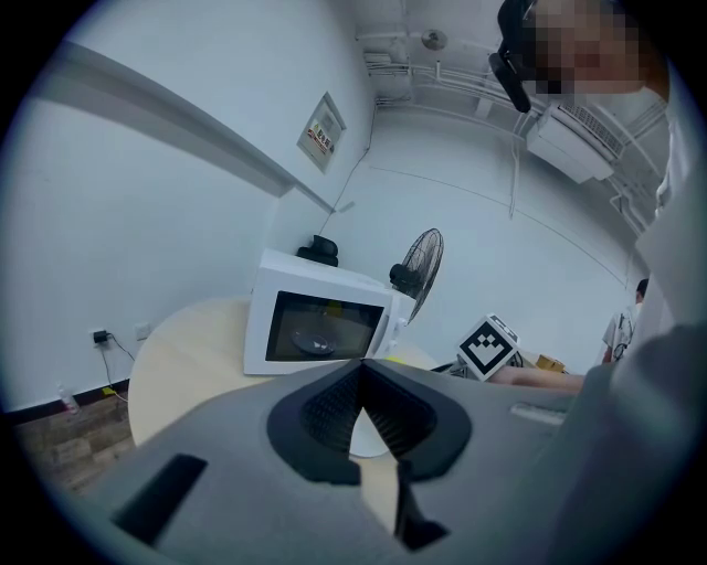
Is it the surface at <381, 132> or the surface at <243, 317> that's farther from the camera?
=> the surface at <381, 132>
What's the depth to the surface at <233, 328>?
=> 436mm
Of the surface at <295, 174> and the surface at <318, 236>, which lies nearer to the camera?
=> the surface at <295, 174>
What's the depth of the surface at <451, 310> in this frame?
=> 1532mm
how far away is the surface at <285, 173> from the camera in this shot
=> 1006mm
